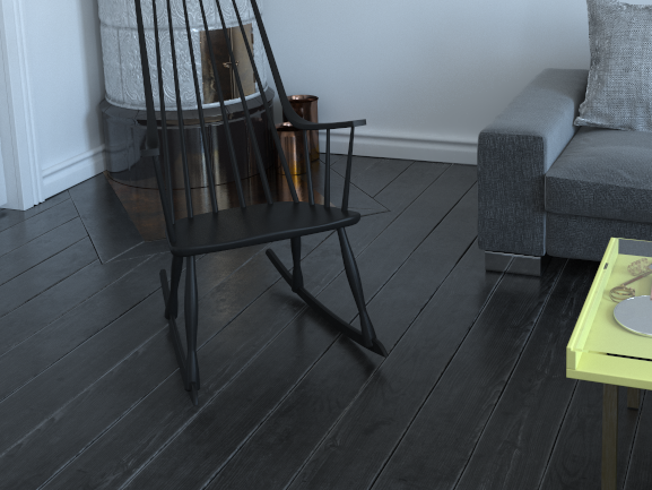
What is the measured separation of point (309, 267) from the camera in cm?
343

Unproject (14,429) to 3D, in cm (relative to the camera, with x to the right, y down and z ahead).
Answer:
(-75, 43, 261)

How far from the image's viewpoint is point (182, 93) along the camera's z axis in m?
4.16

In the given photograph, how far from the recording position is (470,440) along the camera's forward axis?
7.95ft

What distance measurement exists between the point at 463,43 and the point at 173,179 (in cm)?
137

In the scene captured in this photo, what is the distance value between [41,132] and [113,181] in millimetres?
390

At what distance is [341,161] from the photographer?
455 cm

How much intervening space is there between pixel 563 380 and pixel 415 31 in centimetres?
212

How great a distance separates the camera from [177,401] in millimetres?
2677

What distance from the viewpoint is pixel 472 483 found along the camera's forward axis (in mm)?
2269

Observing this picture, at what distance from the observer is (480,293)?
10.4ft

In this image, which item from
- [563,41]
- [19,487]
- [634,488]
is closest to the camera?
[634,488]

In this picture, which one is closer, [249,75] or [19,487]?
[19,487]

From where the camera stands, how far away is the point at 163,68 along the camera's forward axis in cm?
412

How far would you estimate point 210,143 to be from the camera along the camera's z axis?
167 inches

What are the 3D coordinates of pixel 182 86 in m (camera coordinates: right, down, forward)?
(-0.60, -0.65, 4.14)

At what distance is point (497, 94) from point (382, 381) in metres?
1.94

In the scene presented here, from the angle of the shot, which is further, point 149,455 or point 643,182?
point 643,182

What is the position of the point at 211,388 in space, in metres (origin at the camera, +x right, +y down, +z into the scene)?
(-0.29, 0.36, 2.73)

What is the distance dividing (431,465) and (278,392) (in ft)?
1.68

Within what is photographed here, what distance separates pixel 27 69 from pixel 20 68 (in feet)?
0.11

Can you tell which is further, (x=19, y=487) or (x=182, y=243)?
(x=182, y=243)

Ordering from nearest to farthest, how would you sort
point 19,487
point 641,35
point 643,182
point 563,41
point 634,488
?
point 634,488
point 19,487
point 643,182
point 641,35
point 563,41
